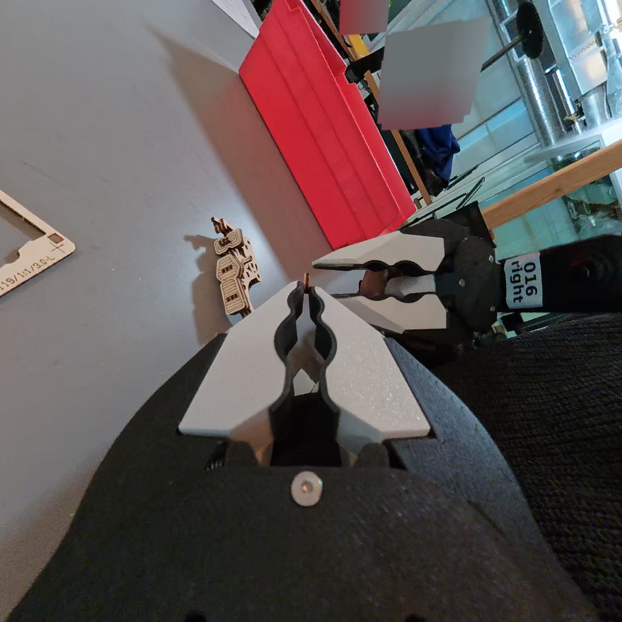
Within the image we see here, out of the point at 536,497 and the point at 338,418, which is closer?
the point at 338,418

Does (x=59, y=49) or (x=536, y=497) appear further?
(x=59, y=49)

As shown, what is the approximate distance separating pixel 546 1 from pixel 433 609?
5.637m

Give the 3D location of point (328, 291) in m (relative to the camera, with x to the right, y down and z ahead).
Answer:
(0.021, -0.024, 0.318)

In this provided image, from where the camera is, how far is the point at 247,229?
239mm

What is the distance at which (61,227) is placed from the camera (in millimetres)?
127

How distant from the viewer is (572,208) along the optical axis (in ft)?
14.257

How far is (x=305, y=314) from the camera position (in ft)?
0.856

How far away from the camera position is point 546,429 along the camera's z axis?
0.153 meters

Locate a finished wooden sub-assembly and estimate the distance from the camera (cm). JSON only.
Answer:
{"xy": [234, 272], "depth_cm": 17.8}

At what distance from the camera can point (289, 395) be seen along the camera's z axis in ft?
0.244

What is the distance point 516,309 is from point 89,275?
275 millimetres

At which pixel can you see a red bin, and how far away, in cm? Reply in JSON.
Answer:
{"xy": [323, 141], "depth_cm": 32.0}

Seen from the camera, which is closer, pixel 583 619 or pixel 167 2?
pixel 583 619

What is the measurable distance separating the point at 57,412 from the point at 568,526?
0.728 feet

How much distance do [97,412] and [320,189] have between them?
0.327 m

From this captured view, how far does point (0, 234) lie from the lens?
4.27 inches

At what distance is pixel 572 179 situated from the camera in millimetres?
2067

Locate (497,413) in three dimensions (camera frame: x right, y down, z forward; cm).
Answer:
(12.5, 6.9, 17.5)
